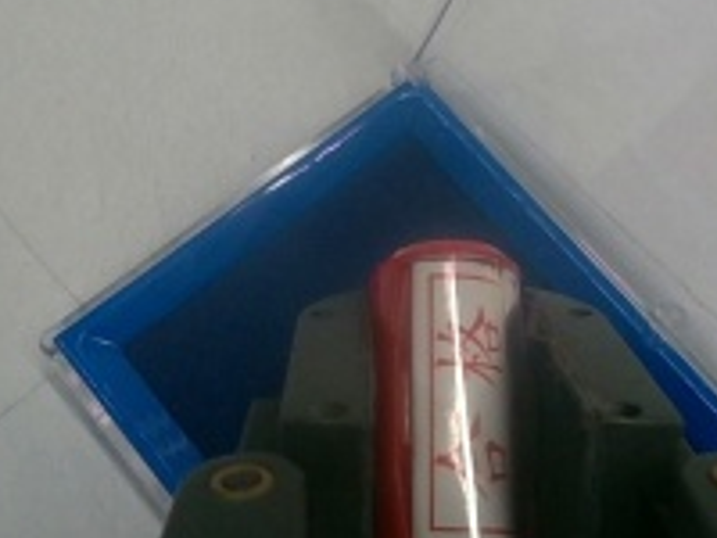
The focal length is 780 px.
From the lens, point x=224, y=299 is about 13.7 cm away.
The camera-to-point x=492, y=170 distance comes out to 14.6 cm.
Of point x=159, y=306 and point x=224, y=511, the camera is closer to point x=224, y=511.
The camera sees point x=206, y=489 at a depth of 6.8 cm.
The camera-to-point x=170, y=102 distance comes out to 16.6 cm.
